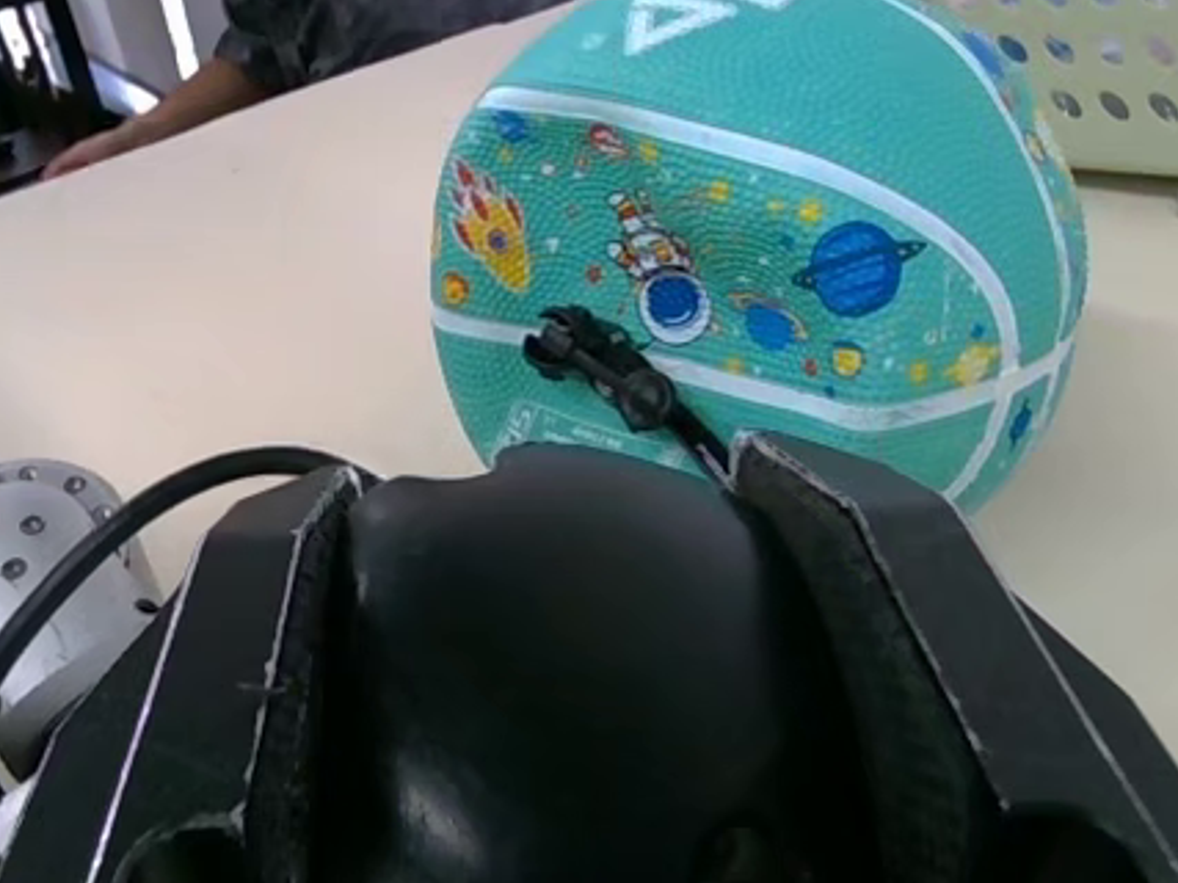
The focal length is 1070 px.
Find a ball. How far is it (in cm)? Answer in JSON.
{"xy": [762, 161], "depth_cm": 23.2}
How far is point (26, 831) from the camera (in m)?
0.058
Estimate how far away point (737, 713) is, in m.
0.069
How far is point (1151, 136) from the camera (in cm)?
45.0
